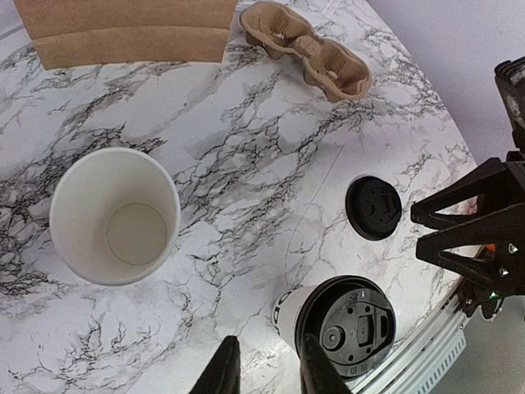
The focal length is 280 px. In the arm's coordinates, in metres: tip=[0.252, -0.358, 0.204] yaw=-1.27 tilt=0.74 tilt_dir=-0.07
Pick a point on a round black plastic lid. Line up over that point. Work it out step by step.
Round black plastic lid: pixel (343, 326)
Spot straight below the gripper: (212, 298)
Error right in the picture ≈ 0.080 m
Error up in the picture ≈ -0.014 m
Picture right, in the arm's axes = (cos(yaw), sin(yaw)) = (cos(-1.27), sin(-1.27)) = (0.296, -0.955)
Picture up, in the arm's axes = (-sin(yaw), cos(yaw)) = (0.955, 0.296)
Move = error right · picture right + error up · picture up = 0.080 · (0.296, -0.955) + (-0.014) · (0.955, 0.296) = (0.010, -0.081) m
New position = tip + move = (0.252, -0.358) + (0.010, -0.081) = (0.262, -0.439) m
Length of the move = √(0.010² + (-0.081)²) = 0.082 m
Lined up before moving (within 0.02 m)? 0.082 ≥ 0.02, so no
